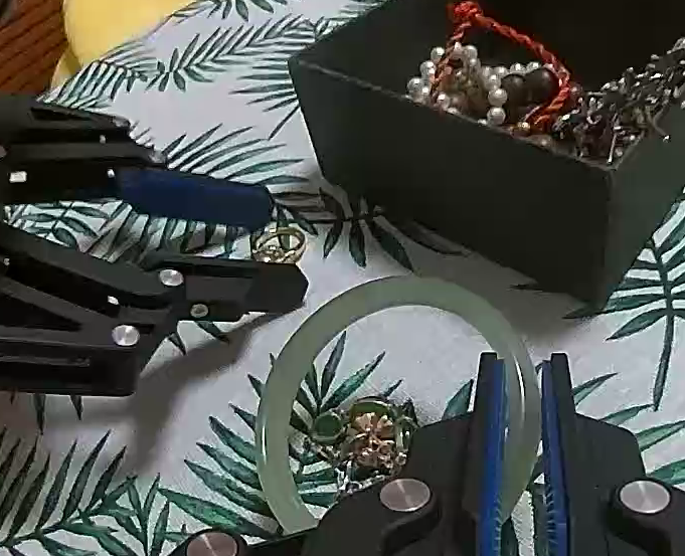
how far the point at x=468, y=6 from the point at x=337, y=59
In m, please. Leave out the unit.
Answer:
0.060
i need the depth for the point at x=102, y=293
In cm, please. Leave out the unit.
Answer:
16.0
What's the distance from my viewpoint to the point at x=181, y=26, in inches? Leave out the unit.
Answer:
16.5
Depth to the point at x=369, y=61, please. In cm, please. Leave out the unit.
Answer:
23.9
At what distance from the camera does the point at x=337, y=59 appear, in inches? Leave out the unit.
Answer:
8.9
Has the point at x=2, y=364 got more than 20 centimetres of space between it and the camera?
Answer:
no
